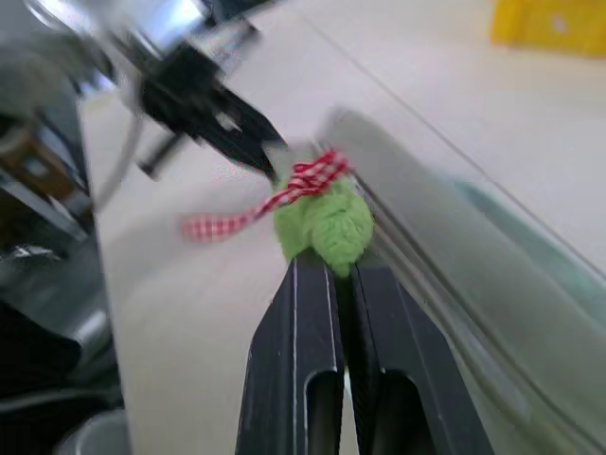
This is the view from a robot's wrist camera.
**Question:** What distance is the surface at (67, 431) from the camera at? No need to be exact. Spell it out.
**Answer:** thirty-six centimetres

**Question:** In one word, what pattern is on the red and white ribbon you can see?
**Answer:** Gingham

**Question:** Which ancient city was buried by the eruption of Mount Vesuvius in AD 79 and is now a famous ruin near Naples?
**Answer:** Pompeii

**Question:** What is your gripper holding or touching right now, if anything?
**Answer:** A fuzzy green plush item

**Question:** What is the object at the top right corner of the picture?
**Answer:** It is a bright yellow object, only partly in view and too blurry to identify.

